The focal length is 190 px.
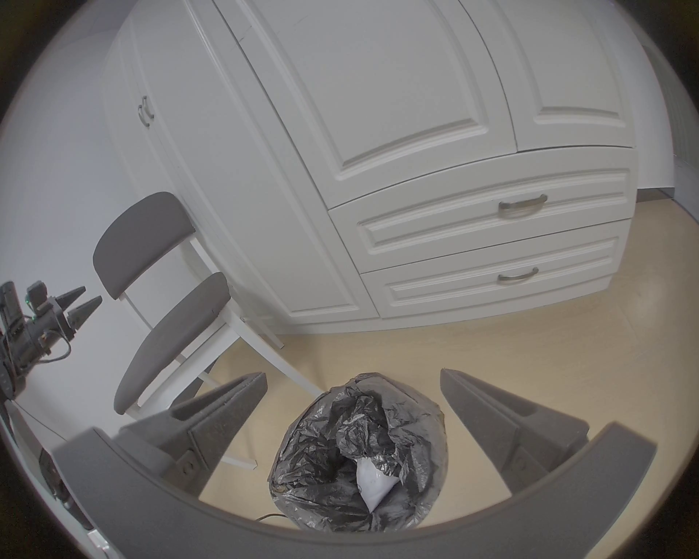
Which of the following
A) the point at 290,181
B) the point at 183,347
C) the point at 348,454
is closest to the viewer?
the point at 348,454

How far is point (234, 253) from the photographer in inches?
22.46

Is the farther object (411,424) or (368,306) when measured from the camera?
(368,306)

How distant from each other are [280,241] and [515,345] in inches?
27.68

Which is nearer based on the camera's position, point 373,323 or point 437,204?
point 437,204

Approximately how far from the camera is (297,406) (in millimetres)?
542

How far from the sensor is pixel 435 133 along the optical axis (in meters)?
0.256

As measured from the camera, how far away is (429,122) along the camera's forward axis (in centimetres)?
24.5

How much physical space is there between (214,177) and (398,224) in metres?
0.490

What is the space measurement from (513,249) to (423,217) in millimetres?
227

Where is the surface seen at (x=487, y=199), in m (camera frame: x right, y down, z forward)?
(0.266, -0.156, 0.296)

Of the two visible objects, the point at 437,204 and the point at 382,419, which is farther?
the point at 437,204

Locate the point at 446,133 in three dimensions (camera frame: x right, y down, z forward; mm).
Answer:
(166, -250, 250)

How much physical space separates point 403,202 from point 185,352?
1.707 ft

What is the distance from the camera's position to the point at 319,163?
0.339 metres

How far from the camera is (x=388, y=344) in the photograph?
597 mm

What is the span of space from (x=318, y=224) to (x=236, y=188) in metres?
0.245

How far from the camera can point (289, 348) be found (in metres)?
0.783

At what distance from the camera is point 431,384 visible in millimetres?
437

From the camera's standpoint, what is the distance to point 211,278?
1.616 feet

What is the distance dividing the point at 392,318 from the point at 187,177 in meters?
0.784

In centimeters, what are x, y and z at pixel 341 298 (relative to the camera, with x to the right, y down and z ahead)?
(-2.4, 5.5, 57.8)

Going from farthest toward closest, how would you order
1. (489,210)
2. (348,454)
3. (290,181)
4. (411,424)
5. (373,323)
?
(373,323), (290,181), (489,210), (348,454), (411,424)
